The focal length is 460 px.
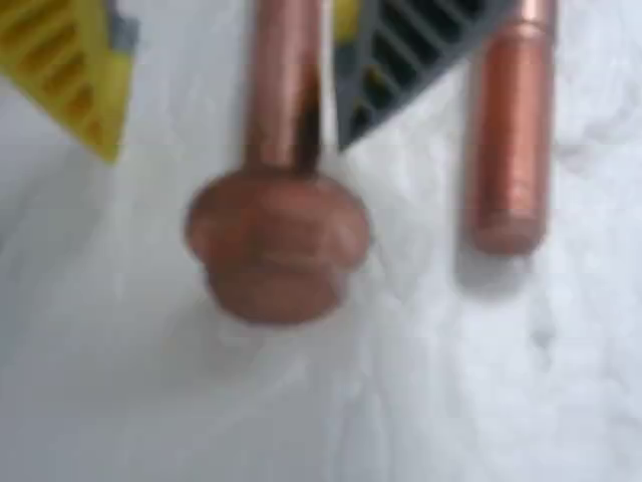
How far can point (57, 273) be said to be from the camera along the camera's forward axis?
0.124 meters

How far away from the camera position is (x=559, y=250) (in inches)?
4.97

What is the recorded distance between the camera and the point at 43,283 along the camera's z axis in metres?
0.125

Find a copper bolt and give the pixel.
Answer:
[276, 242]

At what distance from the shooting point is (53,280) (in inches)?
4.94
